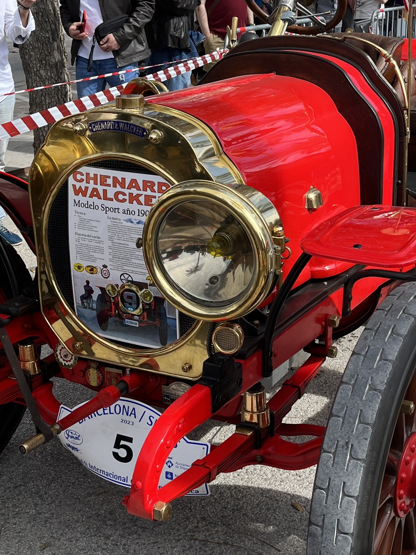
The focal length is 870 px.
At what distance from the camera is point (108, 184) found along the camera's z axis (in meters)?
2.36

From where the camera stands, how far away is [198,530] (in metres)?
2.80

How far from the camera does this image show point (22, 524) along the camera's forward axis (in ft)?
9.30

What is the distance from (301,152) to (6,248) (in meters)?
0.95

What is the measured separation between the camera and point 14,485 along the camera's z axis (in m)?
3.04

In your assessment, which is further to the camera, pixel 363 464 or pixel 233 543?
pixel 233 543

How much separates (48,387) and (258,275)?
3.32 ft

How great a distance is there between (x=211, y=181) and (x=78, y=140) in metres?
0.55

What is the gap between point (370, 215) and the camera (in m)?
2.31

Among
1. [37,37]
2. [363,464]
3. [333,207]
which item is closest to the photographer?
[363,464]

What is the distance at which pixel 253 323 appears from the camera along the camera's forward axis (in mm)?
2314

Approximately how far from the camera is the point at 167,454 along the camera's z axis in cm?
206

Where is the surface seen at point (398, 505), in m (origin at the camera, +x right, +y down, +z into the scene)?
(0.48, 0.58, 2.20)

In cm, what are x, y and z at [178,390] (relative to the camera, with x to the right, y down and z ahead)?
(-10, 39, 303)

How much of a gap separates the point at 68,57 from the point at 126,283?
4864 mm

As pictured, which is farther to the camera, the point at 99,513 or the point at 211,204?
the point at 99,513

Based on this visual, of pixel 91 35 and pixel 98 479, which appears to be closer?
pixel 98 479

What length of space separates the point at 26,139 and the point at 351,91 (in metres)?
6.40

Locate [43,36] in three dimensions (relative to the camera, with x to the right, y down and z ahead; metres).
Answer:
(-1.18, -1.74, 6.27)

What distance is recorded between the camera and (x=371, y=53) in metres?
3.13

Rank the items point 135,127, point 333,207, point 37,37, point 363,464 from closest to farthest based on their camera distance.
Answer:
point 363,464 → point 135,127 → point 333,207 → point 37,37

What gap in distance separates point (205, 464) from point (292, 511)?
0.77 meters

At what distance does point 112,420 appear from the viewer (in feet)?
8.06
